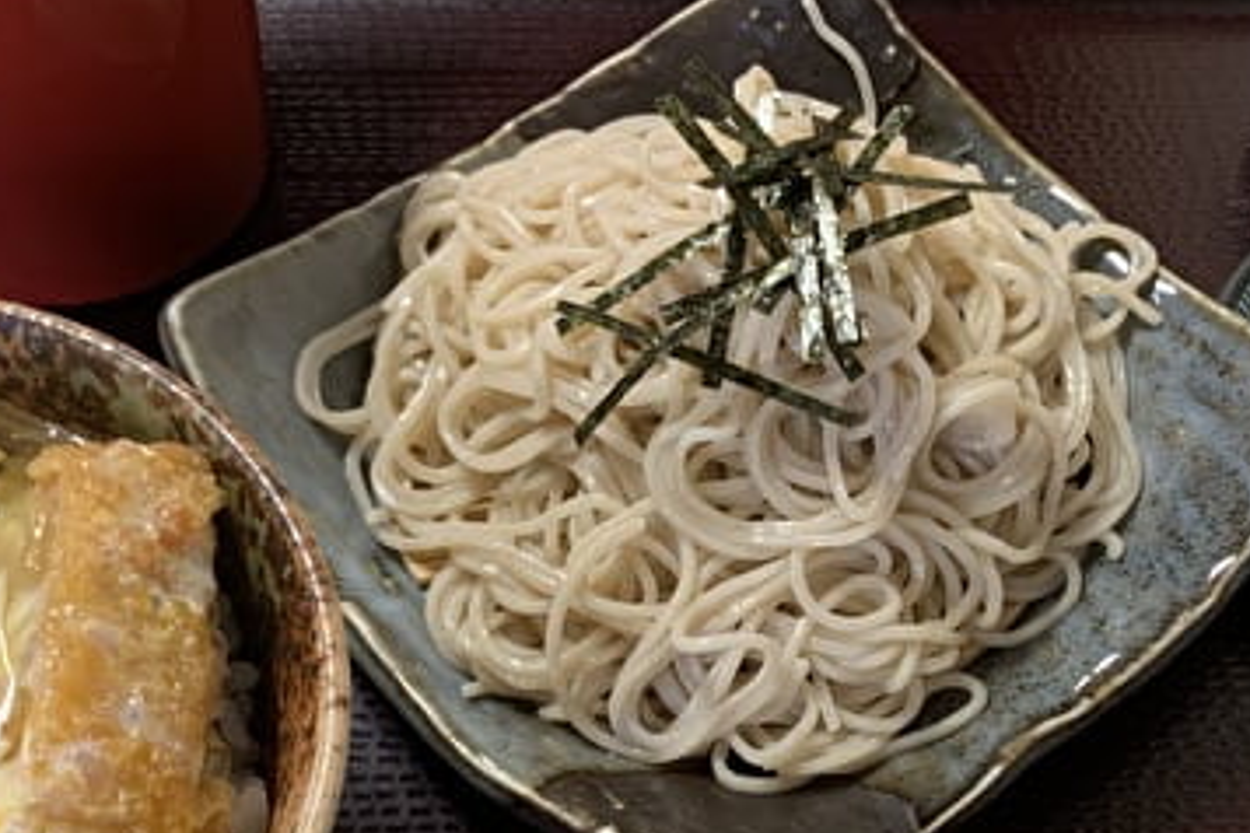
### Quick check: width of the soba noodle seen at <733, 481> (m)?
0.134 m.

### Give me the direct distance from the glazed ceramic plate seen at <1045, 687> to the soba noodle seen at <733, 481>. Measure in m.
0.062 m.

